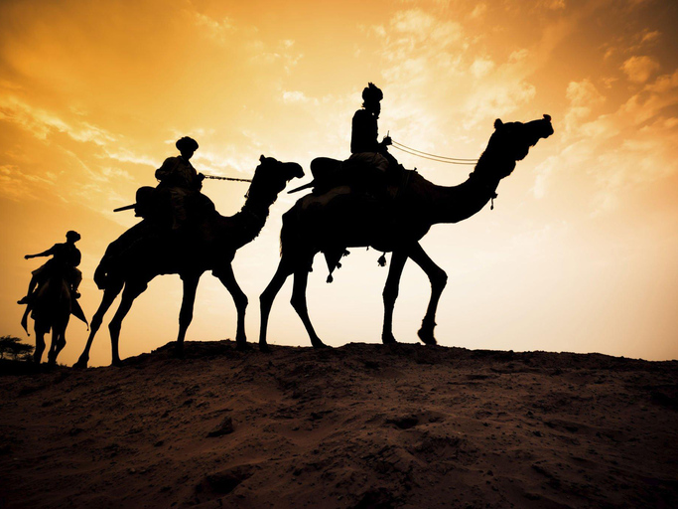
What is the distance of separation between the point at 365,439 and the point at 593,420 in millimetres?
1836

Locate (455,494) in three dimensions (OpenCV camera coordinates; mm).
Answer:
(664, 1371, 2083)

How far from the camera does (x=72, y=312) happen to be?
9795 mm

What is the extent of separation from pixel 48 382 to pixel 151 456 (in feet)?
15.4

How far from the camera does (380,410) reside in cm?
320

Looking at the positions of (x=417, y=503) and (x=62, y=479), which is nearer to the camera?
(x=417, y=503)

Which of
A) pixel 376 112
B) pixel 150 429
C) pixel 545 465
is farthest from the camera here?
pixel 376 112

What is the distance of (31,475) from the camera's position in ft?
10.3

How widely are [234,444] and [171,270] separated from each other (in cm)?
545

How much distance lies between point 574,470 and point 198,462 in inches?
103

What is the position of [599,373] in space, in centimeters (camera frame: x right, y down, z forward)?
(279, 128, 390)

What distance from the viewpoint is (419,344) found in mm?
5866

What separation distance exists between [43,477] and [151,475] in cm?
106

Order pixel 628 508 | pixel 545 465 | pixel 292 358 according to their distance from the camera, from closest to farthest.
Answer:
pixel 628 508
pixel 545 465
pixel 292 358

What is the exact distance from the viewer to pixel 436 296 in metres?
6.33

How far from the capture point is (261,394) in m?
4.13

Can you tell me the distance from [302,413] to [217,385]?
1.63 meters

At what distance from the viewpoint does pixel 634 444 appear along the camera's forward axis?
2.50 meters

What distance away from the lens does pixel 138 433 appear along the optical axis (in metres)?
3.72

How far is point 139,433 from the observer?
372cm

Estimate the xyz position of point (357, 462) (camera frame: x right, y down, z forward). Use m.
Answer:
(0.13, 1.39, 2.44)

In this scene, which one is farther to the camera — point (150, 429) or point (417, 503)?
point (150, 429)

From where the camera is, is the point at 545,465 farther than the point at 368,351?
No
